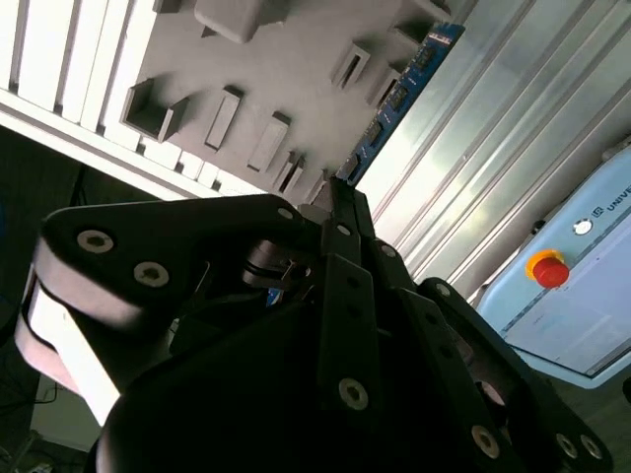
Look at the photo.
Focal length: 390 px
How much extra distance from the camera does point 24,198 have compared with point 530,148, in centimetres? 96.9
How far off is the red button seen at 546,268 from whoever took this picture, in centimetres? 36.4
Say how far the red button seen at 546,268 is from point 530,126. Report lengths in centimetres. 13.3
